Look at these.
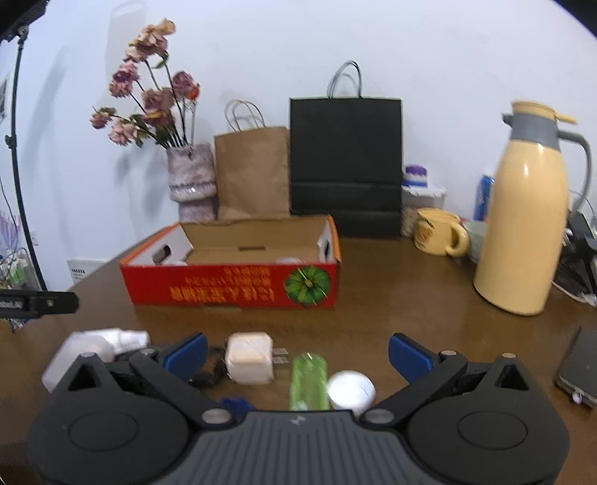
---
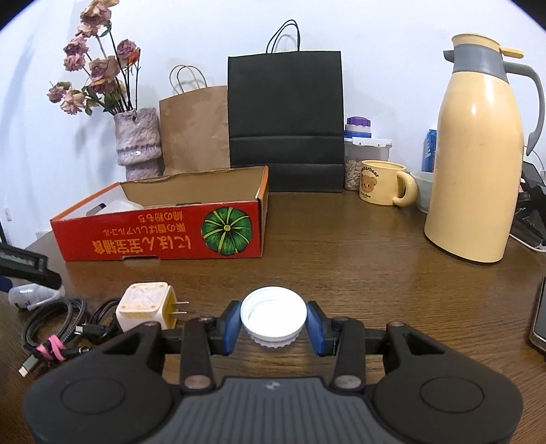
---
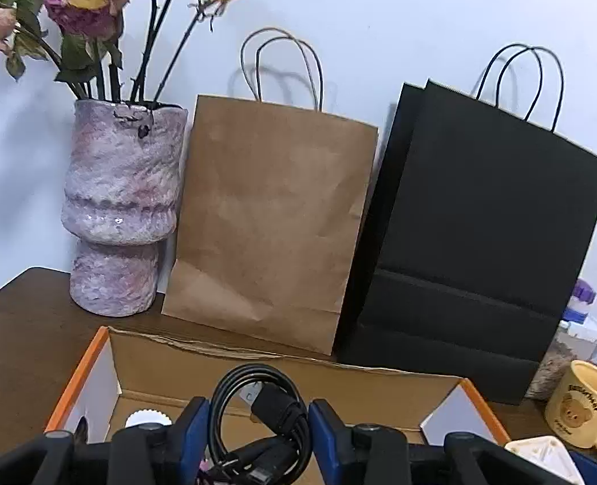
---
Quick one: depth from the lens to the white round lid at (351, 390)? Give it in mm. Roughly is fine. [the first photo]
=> 226
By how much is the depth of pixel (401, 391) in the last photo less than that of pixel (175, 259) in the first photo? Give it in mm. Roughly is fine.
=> 151
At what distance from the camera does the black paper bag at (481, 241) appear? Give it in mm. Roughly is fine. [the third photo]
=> 428
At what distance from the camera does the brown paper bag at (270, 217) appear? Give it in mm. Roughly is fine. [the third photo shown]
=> 469
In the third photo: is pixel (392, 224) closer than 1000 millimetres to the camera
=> yes
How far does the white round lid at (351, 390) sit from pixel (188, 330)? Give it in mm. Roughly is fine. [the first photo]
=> 223
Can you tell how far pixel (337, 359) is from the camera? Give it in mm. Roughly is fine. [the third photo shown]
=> 488
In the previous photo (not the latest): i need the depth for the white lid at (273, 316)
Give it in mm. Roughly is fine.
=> 131
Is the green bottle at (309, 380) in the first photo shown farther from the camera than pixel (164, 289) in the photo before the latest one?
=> yes
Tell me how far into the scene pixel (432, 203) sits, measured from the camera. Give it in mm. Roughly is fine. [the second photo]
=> 322
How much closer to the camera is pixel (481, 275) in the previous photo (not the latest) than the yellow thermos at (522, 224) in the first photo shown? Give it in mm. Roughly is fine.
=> 53
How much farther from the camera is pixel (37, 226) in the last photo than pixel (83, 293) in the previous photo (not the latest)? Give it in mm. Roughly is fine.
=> 305
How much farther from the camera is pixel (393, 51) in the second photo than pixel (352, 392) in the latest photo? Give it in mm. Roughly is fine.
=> 152
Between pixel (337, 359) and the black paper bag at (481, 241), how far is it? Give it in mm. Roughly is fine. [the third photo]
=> 214
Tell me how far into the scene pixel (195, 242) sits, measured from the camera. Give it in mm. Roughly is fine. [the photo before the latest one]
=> 291
